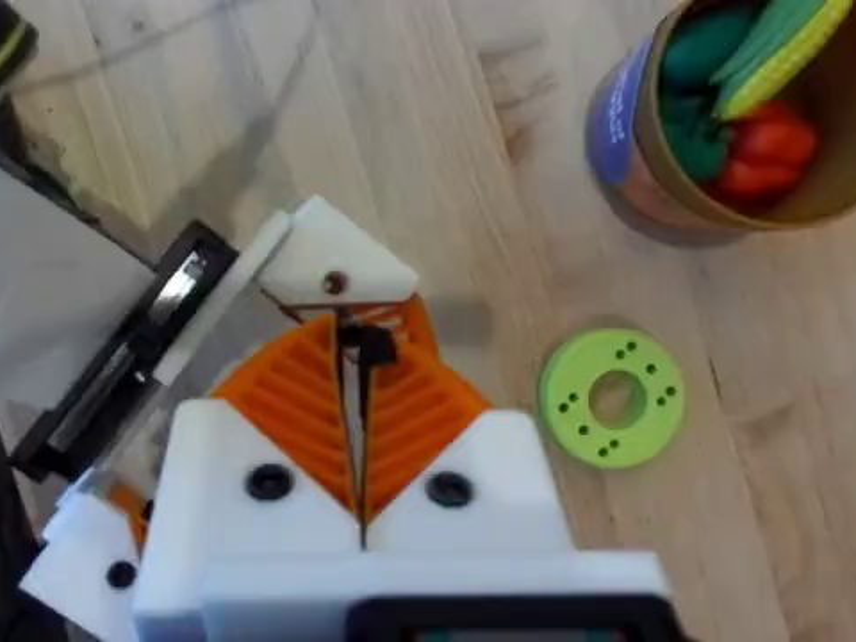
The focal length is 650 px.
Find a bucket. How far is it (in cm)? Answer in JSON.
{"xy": [847, 91], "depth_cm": 36.1}
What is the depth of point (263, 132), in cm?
41.1
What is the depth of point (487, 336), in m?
0.421
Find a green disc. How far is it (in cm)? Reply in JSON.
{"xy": [621, 353], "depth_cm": 41.0}
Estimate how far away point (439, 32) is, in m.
0.415
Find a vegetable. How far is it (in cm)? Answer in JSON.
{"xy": [773, 145], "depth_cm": 35.9}
